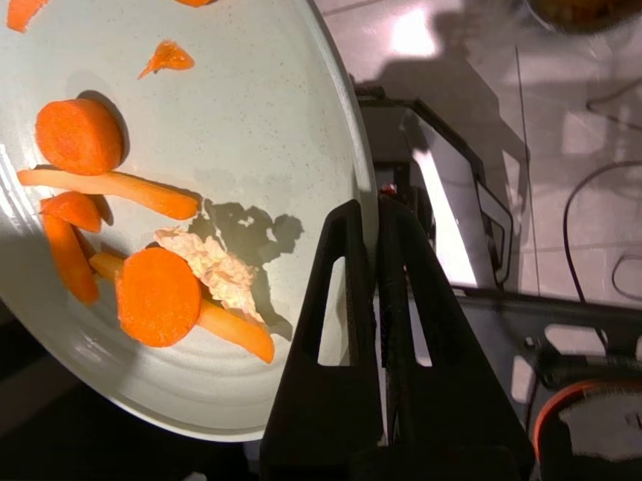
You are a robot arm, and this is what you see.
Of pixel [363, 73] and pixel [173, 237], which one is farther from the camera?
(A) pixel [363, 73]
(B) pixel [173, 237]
(A)
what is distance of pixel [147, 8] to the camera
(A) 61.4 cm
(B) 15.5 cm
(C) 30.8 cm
(B)
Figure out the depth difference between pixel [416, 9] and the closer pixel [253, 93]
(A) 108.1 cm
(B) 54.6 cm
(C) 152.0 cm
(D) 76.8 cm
(D)
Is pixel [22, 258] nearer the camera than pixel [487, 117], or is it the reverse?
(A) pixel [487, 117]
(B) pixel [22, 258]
(B)
